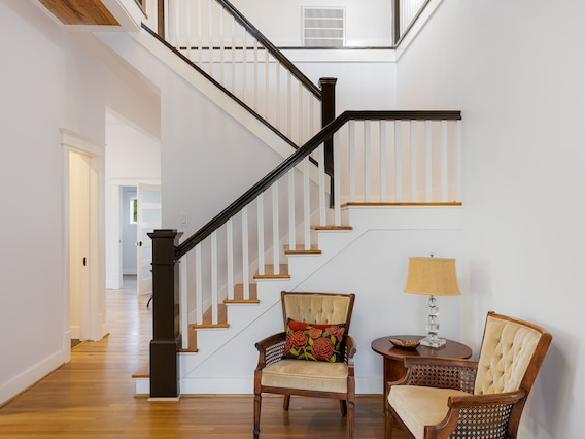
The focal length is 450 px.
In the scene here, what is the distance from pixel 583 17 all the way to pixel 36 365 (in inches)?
181

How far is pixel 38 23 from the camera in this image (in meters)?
3.97

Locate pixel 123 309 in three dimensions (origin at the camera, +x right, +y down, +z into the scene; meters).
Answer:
(-2.67, 1.42, 7.12)

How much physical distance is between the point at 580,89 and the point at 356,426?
241 cm

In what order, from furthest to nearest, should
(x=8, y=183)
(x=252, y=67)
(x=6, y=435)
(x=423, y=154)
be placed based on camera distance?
(x=252, y=67), (x=423, y=154), (x=8, y=183), (x=6, y=435)

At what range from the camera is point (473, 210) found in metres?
3.29

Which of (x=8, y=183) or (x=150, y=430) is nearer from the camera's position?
(x=150, y=430)

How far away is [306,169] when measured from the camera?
352 cm

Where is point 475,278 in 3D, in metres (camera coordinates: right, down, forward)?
(1.35, 0.44, 3.28)

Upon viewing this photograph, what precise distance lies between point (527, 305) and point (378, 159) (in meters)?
3.35

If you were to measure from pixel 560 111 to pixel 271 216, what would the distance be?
313 centimetres

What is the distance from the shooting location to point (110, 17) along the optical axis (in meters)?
4.14

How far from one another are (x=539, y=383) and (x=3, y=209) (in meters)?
3.85

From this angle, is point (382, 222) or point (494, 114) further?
point (382, 222)

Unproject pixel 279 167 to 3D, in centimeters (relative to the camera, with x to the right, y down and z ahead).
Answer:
(-10, -41, 355)

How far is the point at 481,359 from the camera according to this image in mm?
2515

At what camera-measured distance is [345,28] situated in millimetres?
6131

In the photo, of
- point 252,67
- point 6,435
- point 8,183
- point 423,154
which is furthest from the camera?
point 252,67

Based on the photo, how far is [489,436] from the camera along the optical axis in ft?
6.95

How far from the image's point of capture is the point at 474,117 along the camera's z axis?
329cm

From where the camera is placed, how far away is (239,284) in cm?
455

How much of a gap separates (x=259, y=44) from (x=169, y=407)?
13.4ft
